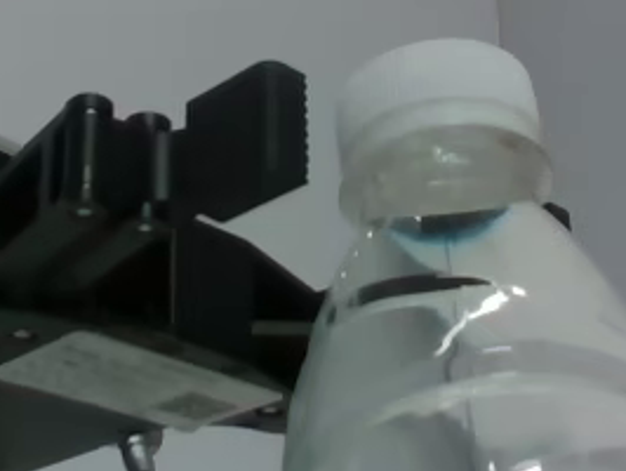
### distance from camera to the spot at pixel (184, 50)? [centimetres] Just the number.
78.7

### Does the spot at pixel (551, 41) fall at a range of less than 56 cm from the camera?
no

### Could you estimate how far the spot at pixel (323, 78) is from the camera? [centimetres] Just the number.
82.2

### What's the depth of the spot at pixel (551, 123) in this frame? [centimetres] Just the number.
83.8

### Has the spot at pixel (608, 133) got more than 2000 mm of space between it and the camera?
no

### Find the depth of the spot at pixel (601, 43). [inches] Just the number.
31.1

